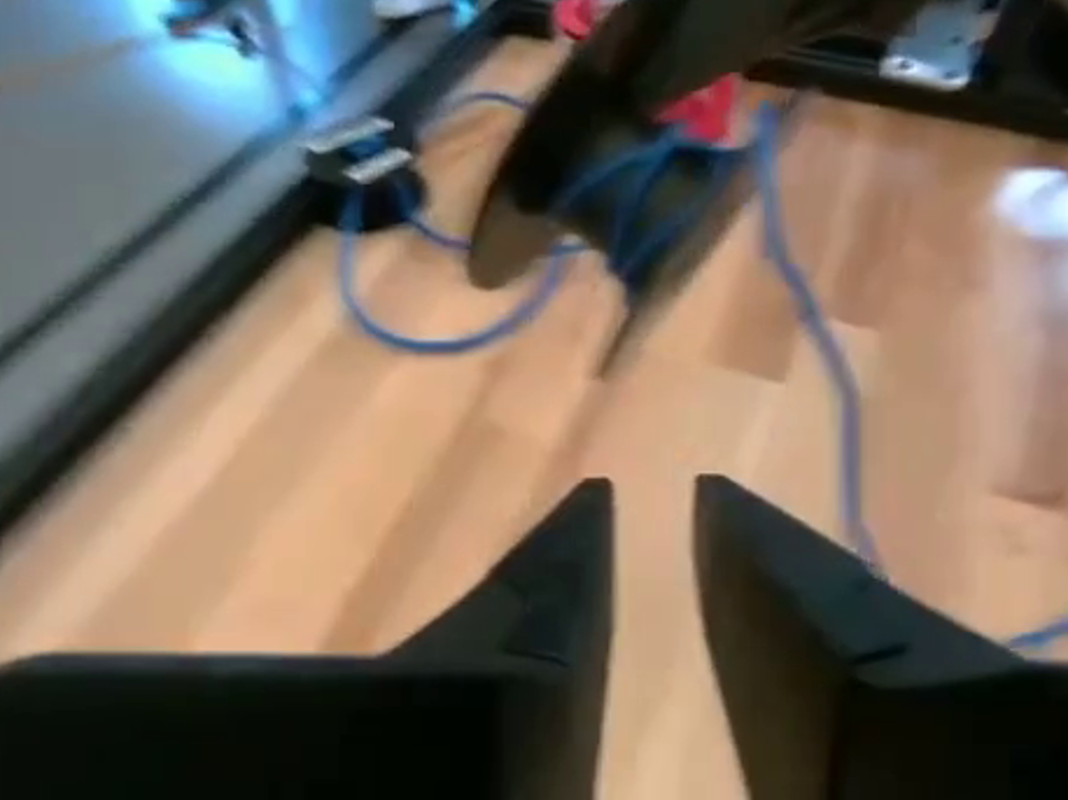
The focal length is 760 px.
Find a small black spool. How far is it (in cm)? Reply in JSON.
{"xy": [357, 155], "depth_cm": 42.8}
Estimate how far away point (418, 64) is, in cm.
52.7
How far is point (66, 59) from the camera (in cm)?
246.2
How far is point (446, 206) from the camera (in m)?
0.456
